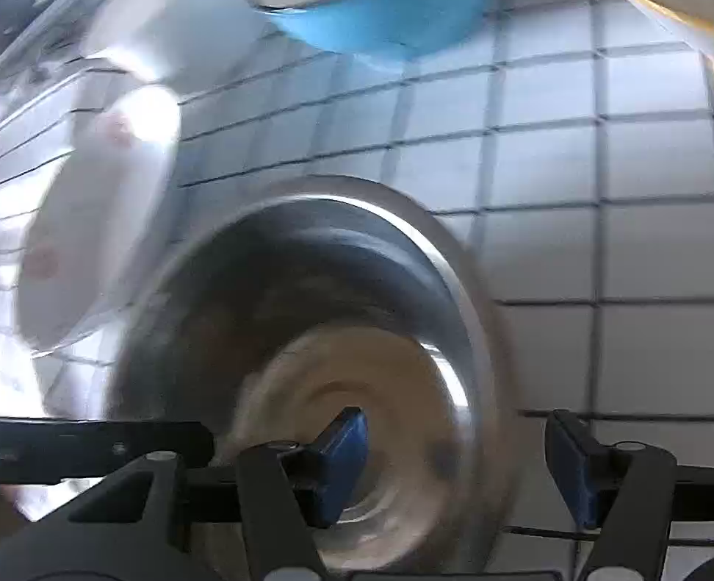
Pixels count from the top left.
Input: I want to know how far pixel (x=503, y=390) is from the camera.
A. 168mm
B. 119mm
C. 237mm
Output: B
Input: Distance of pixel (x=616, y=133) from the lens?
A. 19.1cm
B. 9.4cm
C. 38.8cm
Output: A
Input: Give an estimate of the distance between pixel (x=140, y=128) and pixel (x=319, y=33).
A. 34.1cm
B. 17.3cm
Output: B
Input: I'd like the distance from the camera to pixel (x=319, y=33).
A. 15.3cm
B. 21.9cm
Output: B
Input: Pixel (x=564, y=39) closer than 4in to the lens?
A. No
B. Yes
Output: A
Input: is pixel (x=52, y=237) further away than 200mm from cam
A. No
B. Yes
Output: B
